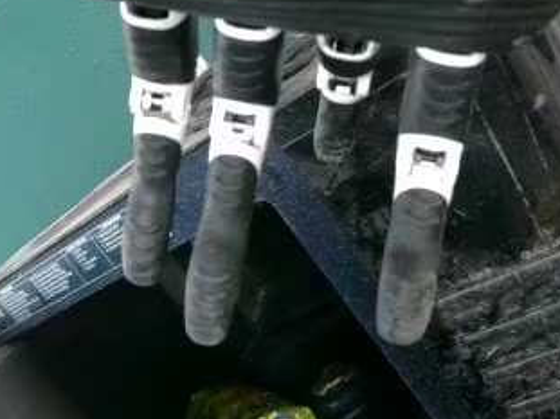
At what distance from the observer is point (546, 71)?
6.64 inches

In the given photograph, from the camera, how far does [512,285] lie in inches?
8.05

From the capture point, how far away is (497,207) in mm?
193

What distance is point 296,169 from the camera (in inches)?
8.42

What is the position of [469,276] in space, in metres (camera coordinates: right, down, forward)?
(0.061, 0.022, 0.209)

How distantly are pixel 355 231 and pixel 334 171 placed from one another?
2.3cm

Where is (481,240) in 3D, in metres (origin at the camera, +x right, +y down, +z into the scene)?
(0.063, 0.010, 0.201)

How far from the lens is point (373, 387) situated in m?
0.478

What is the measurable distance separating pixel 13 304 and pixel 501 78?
28.5 cm

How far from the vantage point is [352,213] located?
0.214 metres

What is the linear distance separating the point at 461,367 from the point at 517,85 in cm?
10.7

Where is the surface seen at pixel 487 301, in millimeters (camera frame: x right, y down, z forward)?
(68, 31, 211)

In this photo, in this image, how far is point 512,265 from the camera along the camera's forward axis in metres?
0.201

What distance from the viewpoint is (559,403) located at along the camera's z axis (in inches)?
8.70

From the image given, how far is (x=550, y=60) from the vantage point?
6.57 inches
